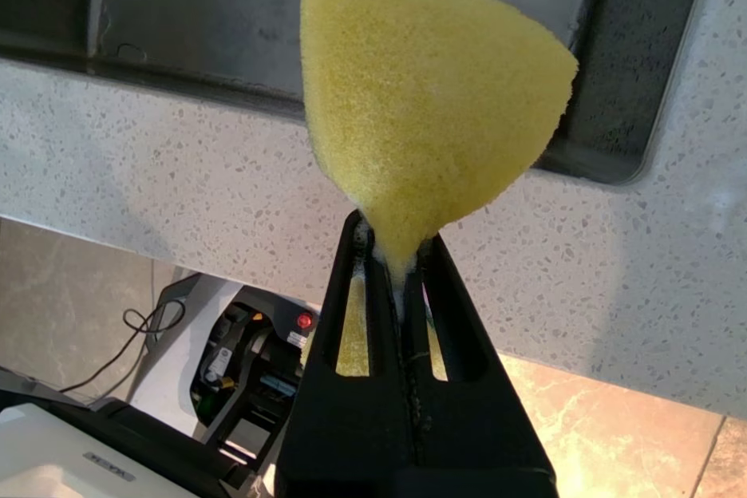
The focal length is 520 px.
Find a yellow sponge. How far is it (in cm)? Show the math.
Pixel: (438, 73)
Edges: (320, 164), (499, 1)
Span in pixels = √((499 - 320)² + (164 - 1)²) = 242 px
Real span ≈ 5.5 cm
Depth = focal length · real span / span in pixels = 520 · 5.5 / 242 = 11.8 cm
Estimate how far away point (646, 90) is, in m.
0.278
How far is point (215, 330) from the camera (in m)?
1.048
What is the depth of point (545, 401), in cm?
111.5
